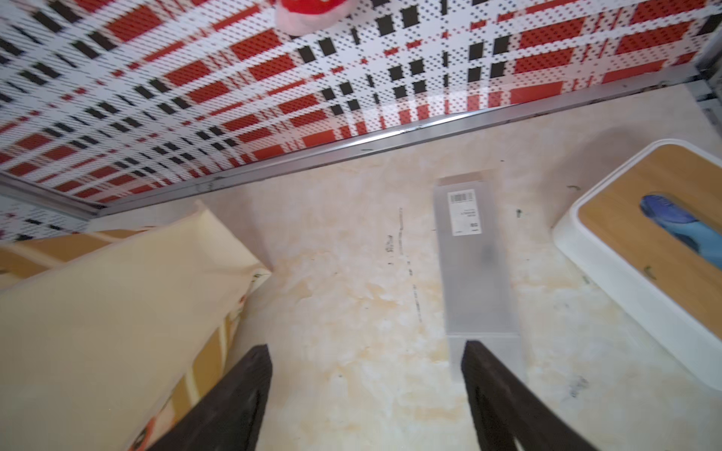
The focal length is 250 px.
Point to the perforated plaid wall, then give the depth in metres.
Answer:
[234,77], 0.367 metres

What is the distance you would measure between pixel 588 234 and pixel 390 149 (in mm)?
270

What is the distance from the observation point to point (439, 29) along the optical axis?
0.32m

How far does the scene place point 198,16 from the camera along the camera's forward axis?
294mm

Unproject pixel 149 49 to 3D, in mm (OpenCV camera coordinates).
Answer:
(-277, -208, 326)

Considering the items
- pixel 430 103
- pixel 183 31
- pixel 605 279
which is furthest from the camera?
pixel 430 103

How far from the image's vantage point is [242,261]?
0.34 metres

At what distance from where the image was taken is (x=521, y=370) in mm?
259

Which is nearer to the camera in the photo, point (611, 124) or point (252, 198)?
point (611, 124)

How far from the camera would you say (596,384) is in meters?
0.24

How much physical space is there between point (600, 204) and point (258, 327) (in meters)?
0.43

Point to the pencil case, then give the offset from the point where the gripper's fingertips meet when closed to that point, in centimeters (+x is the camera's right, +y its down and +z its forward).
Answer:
(473, 266), offset (13.1, -0.1, 20.7)

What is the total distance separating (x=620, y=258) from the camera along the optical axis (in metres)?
0.22

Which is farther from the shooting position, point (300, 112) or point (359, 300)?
point (300, 112)

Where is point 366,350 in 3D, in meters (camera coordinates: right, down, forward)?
(0.004, 0.148, 0.314)

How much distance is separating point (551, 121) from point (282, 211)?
0.42 m

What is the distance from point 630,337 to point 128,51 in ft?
2.12

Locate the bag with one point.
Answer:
[117, 313]

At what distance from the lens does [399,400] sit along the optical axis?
0.28 metres

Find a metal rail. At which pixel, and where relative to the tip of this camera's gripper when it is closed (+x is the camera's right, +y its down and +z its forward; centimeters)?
(351, 153), offset (-2.1, -16.2, 34.3)

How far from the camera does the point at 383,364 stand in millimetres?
302
